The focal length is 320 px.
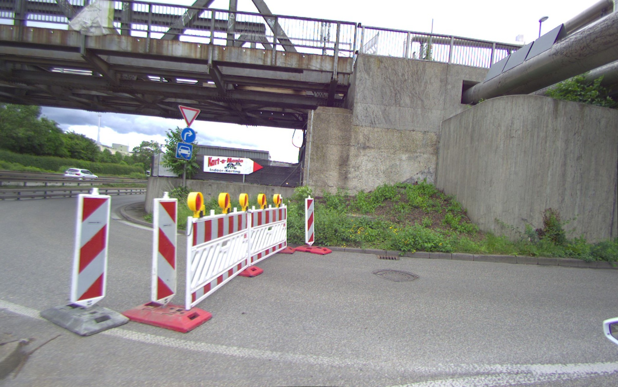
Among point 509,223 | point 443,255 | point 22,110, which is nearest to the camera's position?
point 443,255

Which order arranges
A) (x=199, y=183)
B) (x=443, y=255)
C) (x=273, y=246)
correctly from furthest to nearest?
(x=199, y=183)
(x=443, y=255)
(x=273, y=246)

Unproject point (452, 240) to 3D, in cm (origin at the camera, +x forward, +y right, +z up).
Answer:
(787, 350, -107)

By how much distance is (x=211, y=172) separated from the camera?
42.2ft

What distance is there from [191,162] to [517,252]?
11.3 meters

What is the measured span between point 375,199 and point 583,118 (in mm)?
6383

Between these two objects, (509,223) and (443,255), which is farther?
(509,223)

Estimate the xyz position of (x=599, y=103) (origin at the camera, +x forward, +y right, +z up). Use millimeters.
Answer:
(9577, 8721, 2685)

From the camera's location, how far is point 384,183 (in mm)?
11408

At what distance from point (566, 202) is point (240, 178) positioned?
10.9m

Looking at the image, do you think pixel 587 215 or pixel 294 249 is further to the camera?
pixel 587 215

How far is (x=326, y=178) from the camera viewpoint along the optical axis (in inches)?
504

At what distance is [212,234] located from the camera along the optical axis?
13.6 feet

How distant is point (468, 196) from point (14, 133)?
8037 centimetres

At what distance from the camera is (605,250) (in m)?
7.92

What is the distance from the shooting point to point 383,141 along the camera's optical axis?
12814 mm

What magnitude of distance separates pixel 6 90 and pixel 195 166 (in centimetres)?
1693

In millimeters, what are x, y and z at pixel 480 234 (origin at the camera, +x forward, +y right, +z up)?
(9157, 4881, -1070)

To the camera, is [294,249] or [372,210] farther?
[372,210]

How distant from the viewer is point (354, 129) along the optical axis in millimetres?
12785

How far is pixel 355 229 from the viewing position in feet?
28.0

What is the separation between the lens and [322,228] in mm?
8390

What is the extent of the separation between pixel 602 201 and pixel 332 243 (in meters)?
8.15
